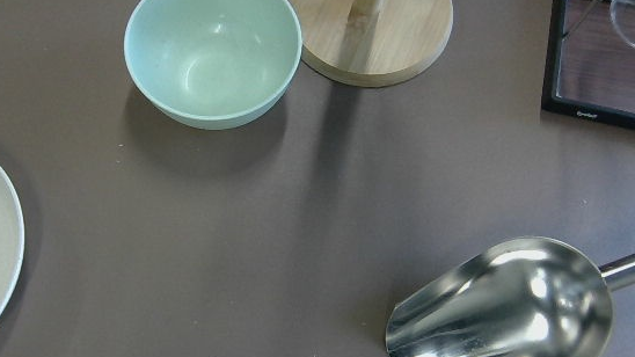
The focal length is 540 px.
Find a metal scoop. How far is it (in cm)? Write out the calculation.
Pixel: (517, 318)
Edge pixels: (386, 335), (609, 298)
Size in pixels = √((609 − 386)² + (335 − 298)²) = 226 px
Physical size ≈ 14.8 cm
Depth = focal length × physical size / size in pixels = 540 × 14.8 / 226 = 35.4 cm
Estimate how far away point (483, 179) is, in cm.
43.1
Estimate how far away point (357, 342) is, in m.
0.393
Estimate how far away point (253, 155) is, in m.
0.439
